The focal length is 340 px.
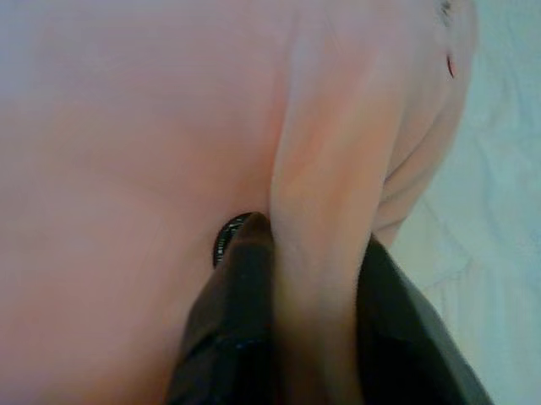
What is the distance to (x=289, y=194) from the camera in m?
0.078

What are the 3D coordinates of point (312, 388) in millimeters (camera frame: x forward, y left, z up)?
(62, -8, -34)

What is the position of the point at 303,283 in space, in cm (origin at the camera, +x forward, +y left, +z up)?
(6.7, -0.7, -1.6)

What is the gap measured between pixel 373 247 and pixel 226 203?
4.3cm

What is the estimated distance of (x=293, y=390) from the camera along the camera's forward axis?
0.201 ft

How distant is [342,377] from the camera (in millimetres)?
64

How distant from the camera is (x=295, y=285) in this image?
0.066m

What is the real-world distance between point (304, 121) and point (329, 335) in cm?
5.1

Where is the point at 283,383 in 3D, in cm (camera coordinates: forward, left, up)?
(6.1, -0.3, -3.2)

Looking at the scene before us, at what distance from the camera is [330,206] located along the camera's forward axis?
74 mm

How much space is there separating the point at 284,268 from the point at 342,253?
0.012m

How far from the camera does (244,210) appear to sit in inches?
3.73

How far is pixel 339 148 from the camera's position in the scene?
3.14 inches

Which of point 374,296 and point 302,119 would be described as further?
point 302,119

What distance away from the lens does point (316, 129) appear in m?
0.084

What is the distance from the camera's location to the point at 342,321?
0.211ft

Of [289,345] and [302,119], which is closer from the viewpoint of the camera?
[289,345]

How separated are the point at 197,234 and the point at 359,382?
54 mm

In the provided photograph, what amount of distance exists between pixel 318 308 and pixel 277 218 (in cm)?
2.1

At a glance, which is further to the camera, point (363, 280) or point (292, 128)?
point (292, 128)
